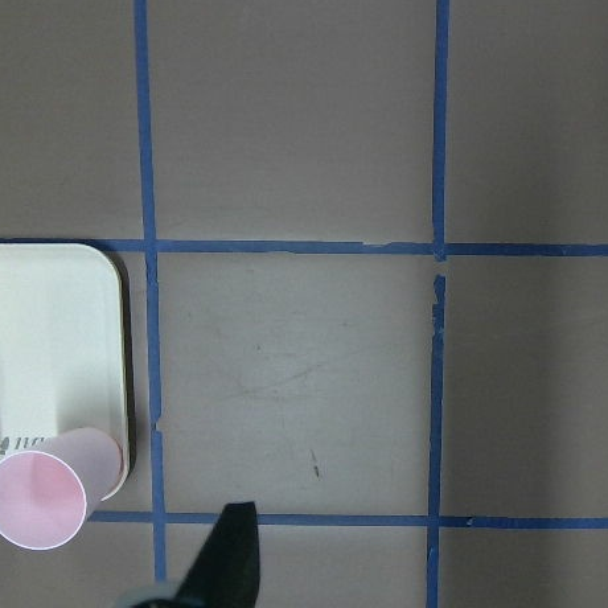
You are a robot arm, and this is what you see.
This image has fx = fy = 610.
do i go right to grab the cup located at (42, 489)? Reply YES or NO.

NO.

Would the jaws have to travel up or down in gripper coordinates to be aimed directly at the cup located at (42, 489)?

down

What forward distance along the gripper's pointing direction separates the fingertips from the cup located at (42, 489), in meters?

0.304

